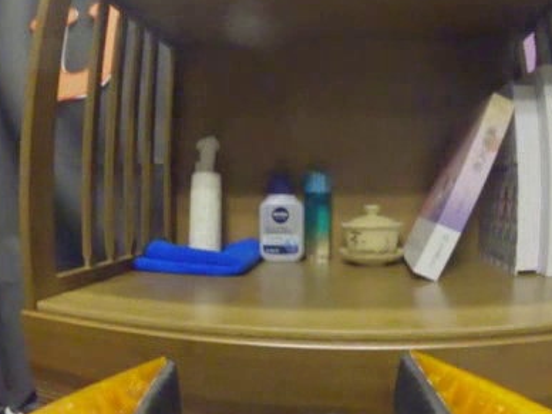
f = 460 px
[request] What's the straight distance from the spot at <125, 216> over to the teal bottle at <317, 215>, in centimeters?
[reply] 26.1cm
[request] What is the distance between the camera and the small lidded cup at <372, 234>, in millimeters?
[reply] 563mm
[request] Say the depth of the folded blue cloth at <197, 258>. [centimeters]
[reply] 53.0cm
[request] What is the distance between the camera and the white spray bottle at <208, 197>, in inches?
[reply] 25.5in
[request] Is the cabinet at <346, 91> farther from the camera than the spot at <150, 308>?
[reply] Yes
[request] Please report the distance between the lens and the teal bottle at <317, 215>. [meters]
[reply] 0.639m
